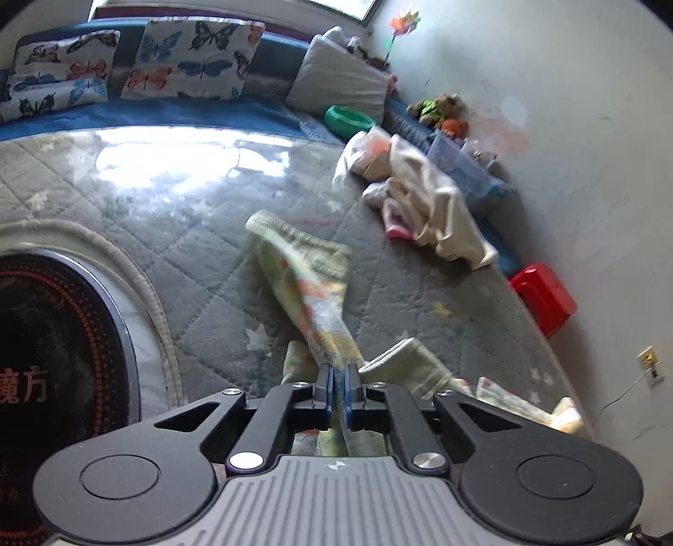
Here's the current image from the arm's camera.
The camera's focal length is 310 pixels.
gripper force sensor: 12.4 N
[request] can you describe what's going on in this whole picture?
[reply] a gripper is held over a grey quilted surface with a star pattern, and there are some crumpled cloths lying on it. a round black panel sits on the left, and a blue seat with cushions runs along the back. some toys and a red plastic item are over by the pale wall on the right.
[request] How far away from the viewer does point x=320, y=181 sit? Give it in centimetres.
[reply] 38.3 centimeters.
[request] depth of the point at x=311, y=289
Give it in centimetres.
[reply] 21.0 centimeters.
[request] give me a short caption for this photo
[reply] a gripper reaching toward crumpled cloths on a quilted surface in a lived-in room.
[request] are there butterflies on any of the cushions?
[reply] yes, a couple of the cushions at the back have butterflies on them.
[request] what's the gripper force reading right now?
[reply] the gripper force sensor reads 12.4 N.
